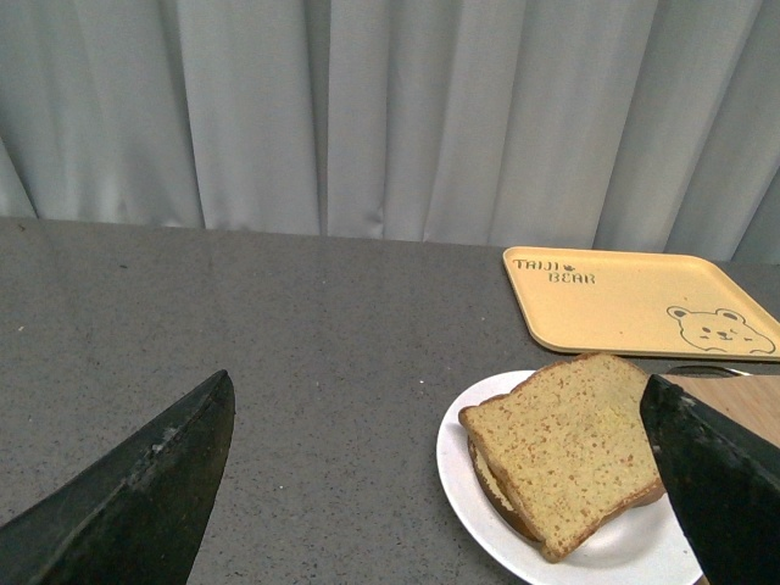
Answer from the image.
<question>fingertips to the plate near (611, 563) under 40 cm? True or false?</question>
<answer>true</answer>
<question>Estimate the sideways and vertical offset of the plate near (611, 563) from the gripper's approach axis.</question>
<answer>13.7 cm to the right, 24.5 cm down</answer>
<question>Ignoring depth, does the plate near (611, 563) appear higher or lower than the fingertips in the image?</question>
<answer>lower</answer>
